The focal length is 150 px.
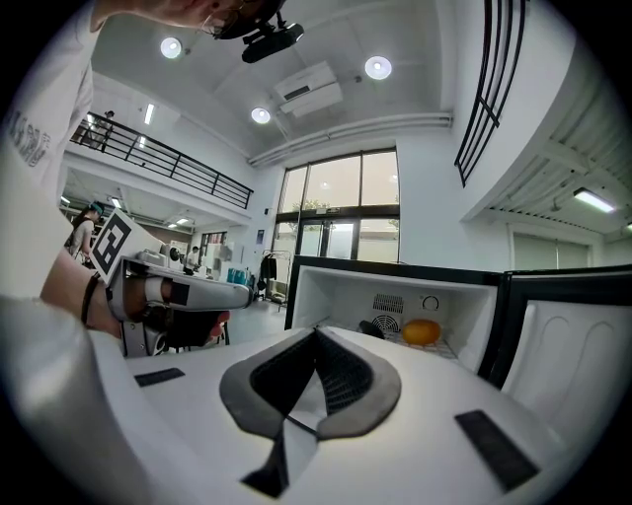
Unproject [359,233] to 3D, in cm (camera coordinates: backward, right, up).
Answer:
(-332.6, 99.1, 42.3)

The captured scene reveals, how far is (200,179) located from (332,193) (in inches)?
144.88

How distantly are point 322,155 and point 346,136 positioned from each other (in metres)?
0.916

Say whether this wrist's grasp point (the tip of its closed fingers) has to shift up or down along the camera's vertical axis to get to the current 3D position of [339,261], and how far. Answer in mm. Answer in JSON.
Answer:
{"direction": "up", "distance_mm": 33}

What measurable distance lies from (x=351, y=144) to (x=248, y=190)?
355.1 cm

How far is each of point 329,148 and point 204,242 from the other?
5.646 metres

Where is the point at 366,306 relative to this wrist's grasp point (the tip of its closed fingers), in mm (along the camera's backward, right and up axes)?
(-328, 163, -117)

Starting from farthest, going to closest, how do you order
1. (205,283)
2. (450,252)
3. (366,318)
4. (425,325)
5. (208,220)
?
(208,220)
(450,252)
(366,318)
(425,325)
(205,283)

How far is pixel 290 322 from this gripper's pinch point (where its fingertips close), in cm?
24.5

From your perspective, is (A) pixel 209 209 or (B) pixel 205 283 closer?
(B) pixel 205 283

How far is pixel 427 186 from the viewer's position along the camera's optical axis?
2472 millimetres

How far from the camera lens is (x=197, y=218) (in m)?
4.406

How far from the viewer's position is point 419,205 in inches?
99.68

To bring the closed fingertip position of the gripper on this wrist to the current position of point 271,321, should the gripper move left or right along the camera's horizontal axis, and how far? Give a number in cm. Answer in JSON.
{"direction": "left", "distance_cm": 87.4}

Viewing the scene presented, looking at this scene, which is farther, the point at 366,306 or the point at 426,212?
the point at 426,212

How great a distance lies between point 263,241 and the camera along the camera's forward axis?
13.732 ft

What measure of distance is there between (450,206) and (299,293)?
3.325 meters

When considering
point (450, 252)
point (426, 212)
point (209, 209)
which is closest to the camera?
point (450, 252)

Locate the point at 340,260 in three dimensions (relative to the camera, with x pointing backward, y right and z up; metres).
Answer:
(-0.285, 0.045, -0.018)

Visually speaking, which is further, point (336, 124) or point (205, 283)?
point (336, 124)

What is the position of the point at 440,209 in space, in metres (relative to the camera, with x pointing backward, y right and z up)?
(-2.296, 2.360, 0.802)

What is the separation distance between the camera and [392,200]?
302.5 centimetres

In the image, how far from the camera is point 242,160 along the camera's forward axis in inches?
167.31

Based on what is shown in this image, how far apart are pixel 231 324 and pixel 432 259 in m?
3.675

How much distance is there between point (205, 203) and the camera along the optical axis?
3.529m

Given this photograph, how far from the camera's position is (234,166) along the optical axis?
404.4 cm

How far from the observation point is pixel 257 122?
349.6cm
